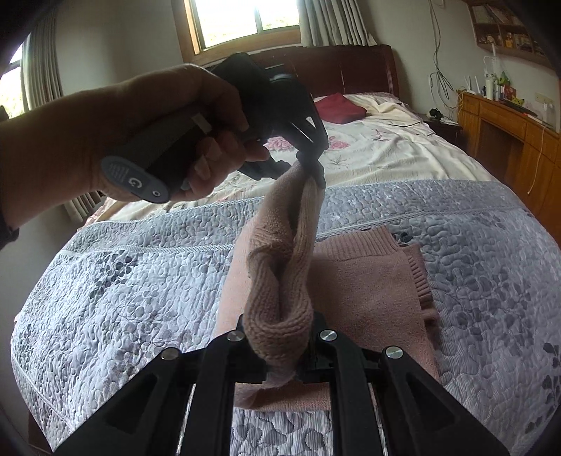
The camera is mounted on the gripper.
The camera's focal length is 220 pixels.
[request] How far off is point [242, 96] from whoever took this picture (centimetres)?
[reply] 13.6 centimetres
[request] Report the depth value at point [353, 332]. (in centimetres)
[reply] 22.8 centimetres
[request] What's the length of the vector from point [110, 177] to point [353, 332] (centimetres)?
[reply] 26.9 centimetres
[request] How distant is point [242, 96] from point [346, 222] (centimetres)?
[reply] 32.9 centimetres
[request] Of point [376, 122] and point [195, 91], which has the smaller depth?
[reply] point [195, 91]
